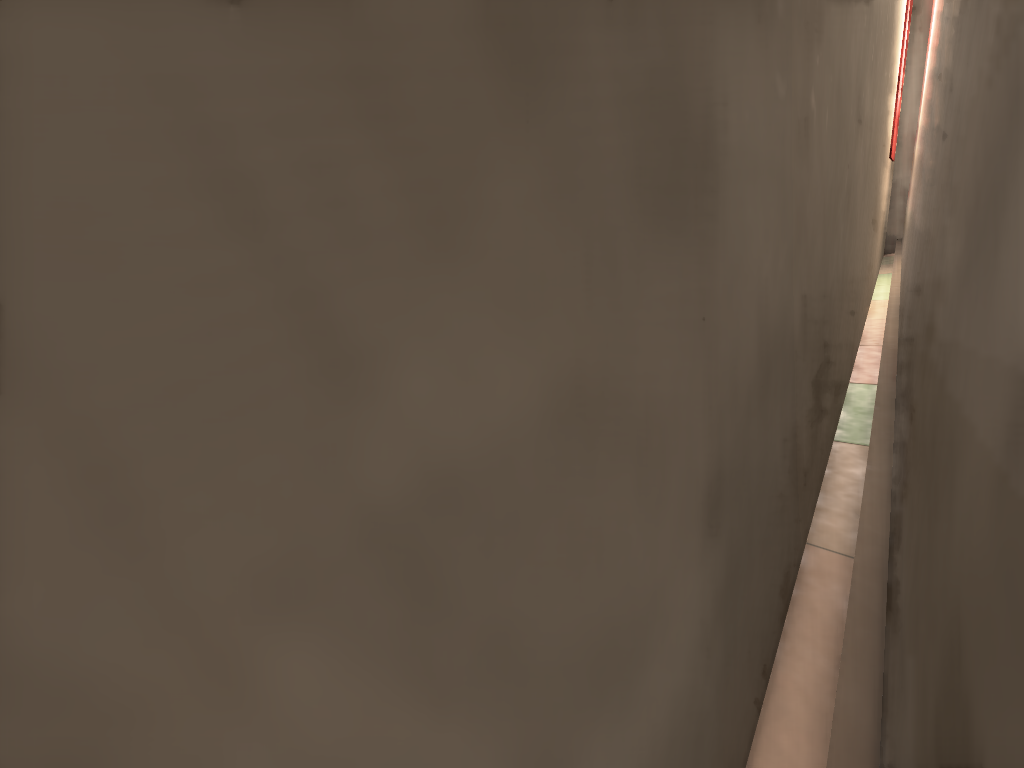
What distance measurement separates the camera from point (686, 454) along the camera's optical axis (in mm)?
234

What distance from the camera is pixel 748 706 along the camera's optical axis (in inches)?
18.82

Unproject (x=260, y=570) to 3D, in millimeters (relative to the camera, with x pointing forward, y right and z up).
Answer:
(72, -51, -37)

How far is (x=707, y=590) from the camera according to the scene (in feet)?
0.968

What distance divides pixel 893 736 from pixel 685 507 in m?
0.332

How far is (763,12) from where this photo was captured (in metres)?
0.264

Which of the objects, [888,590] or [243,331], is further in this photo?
[888,590]

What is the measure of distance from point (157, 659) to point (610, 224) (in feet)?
0.577

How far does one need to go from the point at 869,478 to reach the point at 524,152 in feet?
3.426

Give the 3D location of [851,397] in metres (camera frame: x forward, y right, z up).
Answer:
(1.337, 1.265, -0.050)

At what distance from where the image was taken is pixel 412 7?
0.274 ft

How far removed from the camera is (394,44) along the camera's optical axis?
0.081m

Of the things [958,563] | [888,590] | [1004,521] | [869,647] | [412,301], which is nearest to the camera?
[412,301]

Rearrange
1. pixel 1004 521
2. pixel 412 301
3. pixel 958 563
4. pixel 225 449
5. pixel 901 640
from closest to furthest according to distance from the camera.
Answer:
1. pixel 225 449
2. pixel 412 301
3. pixel 1004 521
4. pixel 958 563
5. pixel 901 640

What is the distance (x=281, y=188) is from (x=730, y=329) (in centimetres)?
29.7

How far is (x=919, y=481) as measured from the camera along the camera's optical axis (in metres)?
0.358

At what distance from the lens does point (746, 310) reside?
0.993 ft

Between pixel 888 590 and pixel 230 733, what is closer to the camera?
pixel 230 733

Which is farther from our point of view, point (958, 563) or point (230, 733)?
point (958, 563)

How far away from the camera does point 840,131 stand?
61.1 cm

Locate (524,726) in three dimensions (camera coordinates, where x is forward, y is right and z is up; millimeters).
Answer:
(138, 5, -132)

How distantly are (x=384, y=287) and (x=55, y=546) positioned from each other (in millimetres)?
68

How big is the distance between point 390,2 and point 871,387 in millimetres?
1910
